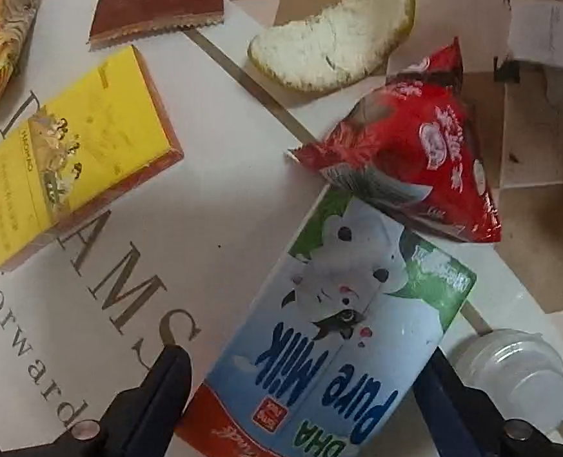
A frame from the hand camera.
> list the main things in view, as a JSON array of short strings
["carton", "yellow box", "red shiny packet", "pale piece with green edge", "clear round plastic item", "brown wrapper", "gripper fingers"]
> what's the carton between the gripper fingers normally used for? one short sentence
It holds milk for drinking.
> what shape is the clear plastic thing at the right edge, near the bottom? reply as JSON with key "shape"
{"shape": "round"}
> Can you tell if the worktop at column 556, row 209 is more than 0.06 m away from the camera? Write 1 for yes and 0 for no.
1
> what is distance of the point at column 560, row 208 to the camera
Reply in plain English.
Relative to the camera, the point at column 560, row 208 sits at a depth of 0.115 m.
